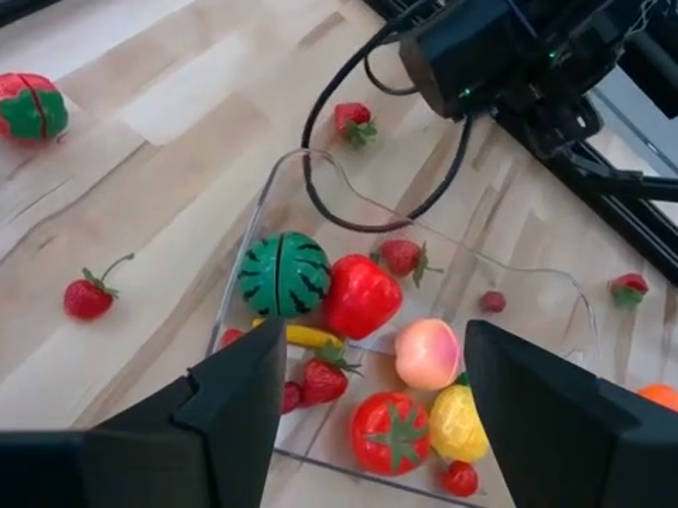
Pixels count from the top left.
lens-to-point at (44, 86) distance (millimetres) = 285
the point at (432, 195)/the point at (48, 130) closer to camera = point at (48, 130)
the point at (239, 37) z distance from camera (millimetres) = 425
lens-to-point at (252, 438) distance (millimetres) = 77
